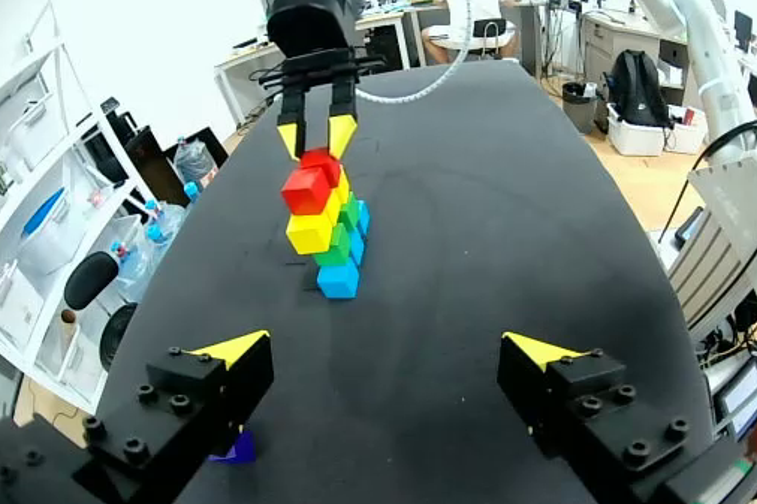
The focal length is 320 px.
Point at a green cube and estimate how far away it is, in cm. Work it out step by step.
Pixel: (337, 253)
Edge pixels: (325, 266), (348, 234)
Apparent size = sqrt((348 - 325)**2 + (266 - 234)**2) = 39 px
Real size ~ 3.8 cm
Depth = focal length * real size / apparent size = 320 * 3.8 / 39 = 31.2 cm
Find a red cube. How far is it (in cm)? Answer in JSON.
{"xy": [314, 159], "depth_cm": 28.4}
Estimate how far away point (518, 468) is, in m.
0.161
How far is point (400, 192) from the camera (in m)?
0.414
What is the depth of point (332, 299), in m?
0.312
